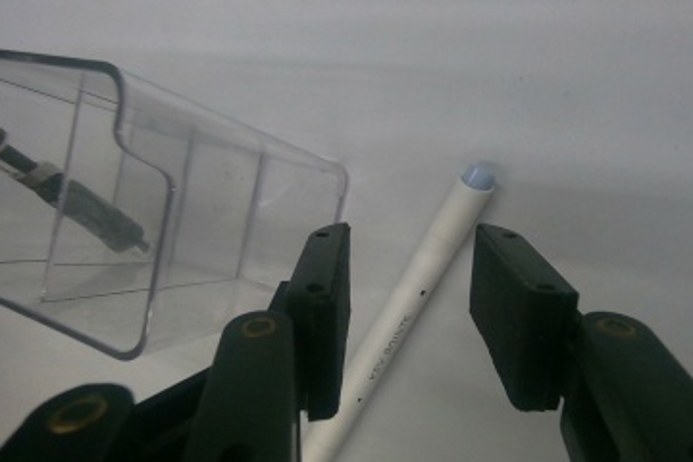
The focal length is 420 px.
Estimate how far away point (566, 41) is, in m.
0.141
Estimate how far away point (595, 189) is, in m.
0.137
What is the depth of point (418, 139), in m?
0.159
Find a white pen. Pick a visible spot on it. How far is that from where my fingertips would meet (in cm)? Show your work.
Where the fingertips would meet: pixel (399, 255), depth ~ 11.2 cm
White pen: pixel (416, 289), depth ~ 14.7 cm
Ahead = object depth - fingertip depth = 14.7 - 11.2 = 3.5 cm
Right of the fingertips ~ 0.9 cm
Down from the fingertips ~ 1.4 cm
Straight-line distance = sqrt(ahead**2 + right**2 + down**2) = sqrt(3.5**2 + 0.9**2 + 1.4**2) = 3.9 cm
